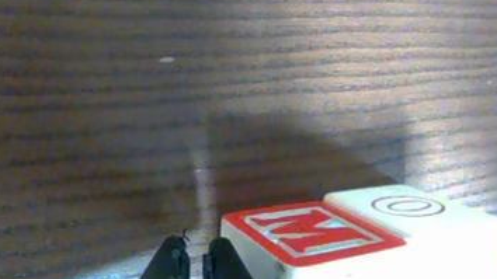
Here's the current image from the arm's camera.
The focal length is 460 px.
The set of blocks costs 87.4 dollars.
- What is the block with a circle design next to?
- It is next to the block with a red and white face.
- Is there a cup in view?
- No, there is no cup in view.
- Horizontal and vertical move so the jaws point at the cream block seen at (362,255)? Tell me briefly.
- Roughly 32 mm right and 8 mm up.
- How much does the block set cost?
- 87.4 dollars
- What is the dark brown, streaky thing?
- A wood-grain surface
